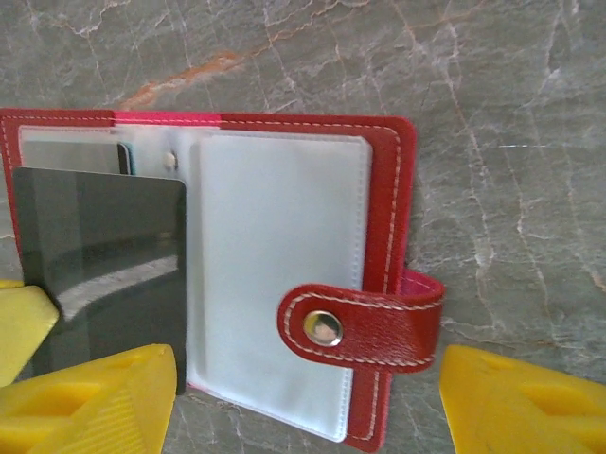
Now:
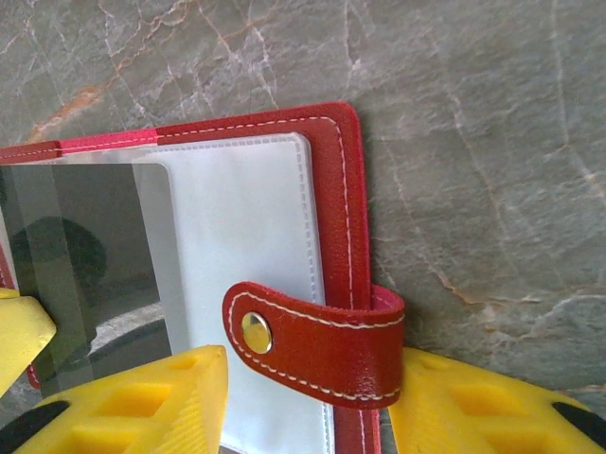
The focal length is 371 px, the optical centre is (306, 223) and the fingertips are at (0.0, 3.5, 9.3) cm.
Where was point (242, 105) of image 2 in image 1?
[417, 95]
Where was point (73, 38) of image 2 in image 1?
[222, 1]
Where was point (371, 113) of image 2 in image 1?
[558, 120]
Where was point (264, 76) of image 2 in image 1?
[449, 70]
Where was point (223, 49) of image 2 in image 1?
[408, 39]
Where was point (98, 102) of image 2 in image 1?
[238, 70]
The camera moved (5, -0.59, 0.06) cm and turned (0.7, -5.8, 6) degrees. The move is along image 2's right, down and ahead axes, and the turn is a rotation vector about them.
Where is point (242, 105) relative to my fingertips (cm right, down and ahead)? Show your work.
Same point in image 1: (417, 95)
Lens distortion: small
With the camera's turn undone = (417, 95) rotated by (-0.7, 5.8, -6) degrees = (444, 83)
Parallax in x = 444 - 242 = 202 px
Pixels from centre = 444 - 306 = 138 px
Depth = (focal length × move right - pixels from centre × move ahead) / parallax = (371 × 5 - 138 × 0.06) / 202 = (1855 - 8.28) / 202 = 1846.72 / 202 = 9.1 cm
Right of the camera = (x - centre x) × depth / focal length = (242 - 306) × 9.1 / 371 = -1.6 cm
Down from the camera = (y - centre y) × depth / focal length = (105 - 223) × 9.1 / 371 = -2.9 cm
Offset = (right, down, depth) - fingertips = (-1.6, -2.9, 9.1) - (0.0, 3.5, 9.3) = (-1.6, -6.4, -0.2) cm
Would closing now pinch that exact spot? no
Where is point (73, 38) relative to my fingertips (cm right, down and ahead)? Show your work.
Same point in image 1: (222, 1)
Lens distortion: small
With the camera's turn undone = (222, 1) rotated by (-0.7, 5.8, -6) degrees = (239, 19)
Parallax in x = 239 - 73 = 166 px
Pixels from centre = 239 - 306 = -67 px
Depth = (focal length × move right - pixels from centre × move ahead) / parallax = (371 × 5 - (-67) × 0.06) / 166 = (1855 - (-4.02)) / 166 = 1859.02 / 166 = 11.2 cm
Right of the camera = (x - centre x) × depth / focal length = (73 - 306) × 11.2 / 371 = -7.0 cm
Down from the camera = (y - centre y) × depth / focal length = (38 - 223) × 11.2 / 371 = -5.6 cm
Offset = (right, down, depth) - fingertips = (-7.0, -5.6, 11.2) - (0.0, 3.5, 9.3) = (-7.0, -9.1, 1.9) cm
Would closing now pinch that exact spot? no
